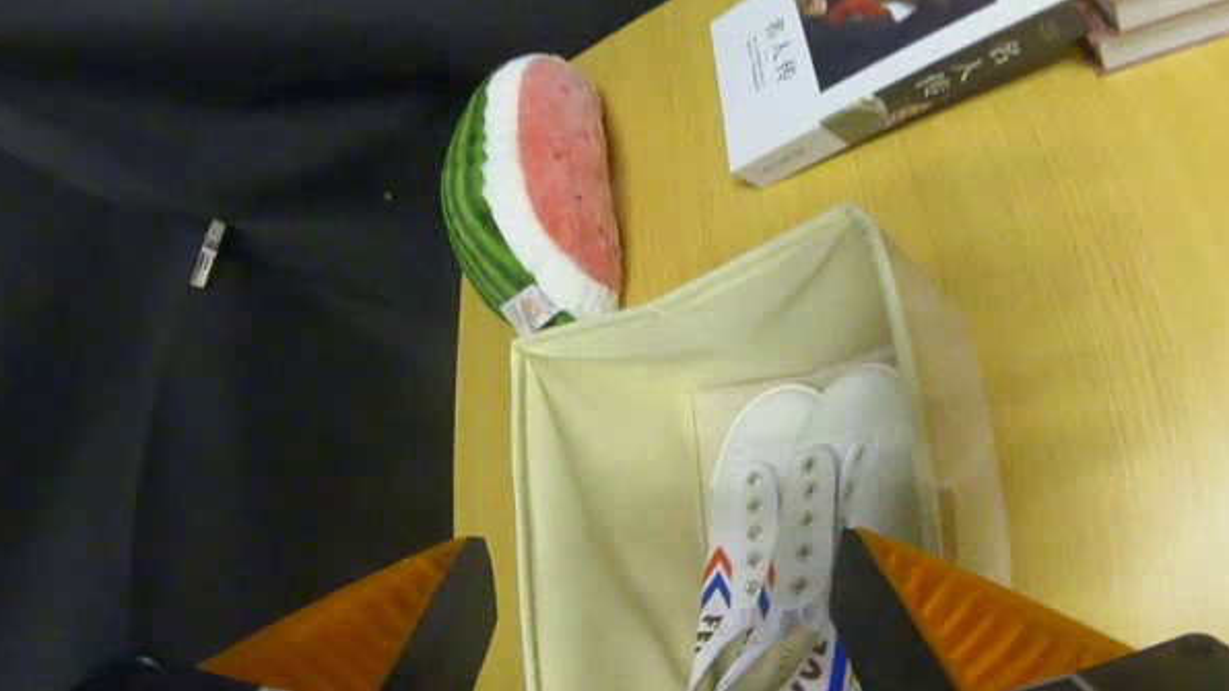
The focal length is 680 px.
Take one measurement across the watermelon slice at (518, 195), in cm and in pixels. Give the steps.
Real size ≈ 14.2 cm
Opposite edges: (441, 205), (609, 184)
Size in the image = √((609 − 441)² + (205 − 184)²) = 169 px
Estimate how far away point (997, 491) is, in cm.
31.9
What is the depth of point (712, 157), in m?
0.556
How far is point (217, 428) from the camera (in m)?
0.782
